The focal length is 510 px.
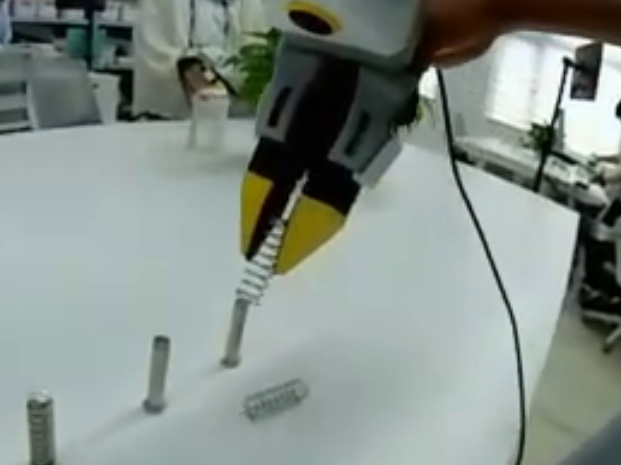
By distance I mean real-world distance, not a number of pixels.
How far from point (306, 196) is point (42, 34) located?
5.541 m

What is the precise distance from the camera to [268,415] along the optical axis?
1.167 feet

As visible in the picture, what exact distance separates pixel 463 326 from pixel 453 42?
38.6 cm

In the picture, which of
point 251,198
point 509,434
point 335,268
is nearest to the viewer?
point 251,198

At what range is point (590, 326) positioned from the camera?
3090 mm

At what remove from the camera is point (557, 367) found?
2414mm

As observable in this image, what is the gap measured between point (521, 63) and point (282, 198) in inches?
219.73

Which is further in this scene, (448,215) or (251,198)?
(448,215)

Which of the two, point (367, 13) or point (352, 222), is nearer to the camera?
point (367, 13)

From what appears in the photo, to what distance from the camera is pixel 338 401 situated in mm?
394

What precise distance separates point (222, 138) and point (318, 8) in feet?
3.161

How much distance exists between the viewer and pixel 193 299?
1.603 ft

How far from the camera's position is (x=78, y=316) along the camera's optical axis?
41.4 centimetres

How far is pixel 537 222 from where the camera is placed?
134.3 cm

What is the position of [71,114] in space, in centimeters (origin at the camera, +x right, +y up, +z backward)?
(-122.0, 66.7, -244.7)

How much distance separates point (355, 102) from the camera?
26.7cm

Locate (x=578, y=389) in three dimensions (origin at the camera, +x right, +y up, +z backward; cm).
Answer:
(142.1, -68.6, -226.0)

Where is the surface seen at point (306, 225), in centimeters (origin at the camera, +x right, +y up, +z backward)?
(-0.2, 0.4, -26.9)

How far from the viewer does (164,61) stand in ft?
4.841

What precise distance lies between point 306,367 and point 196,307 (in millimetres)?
127

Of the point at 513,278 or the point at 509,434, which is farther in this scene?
the point at 513,278

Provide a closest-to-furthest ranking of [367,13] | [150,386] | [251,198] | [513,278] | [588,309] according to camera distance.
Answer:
[367,13] → [251,198] → [150,386] → [513,278] → [588,309]

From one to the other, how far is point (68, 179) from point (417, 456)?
0.702 m
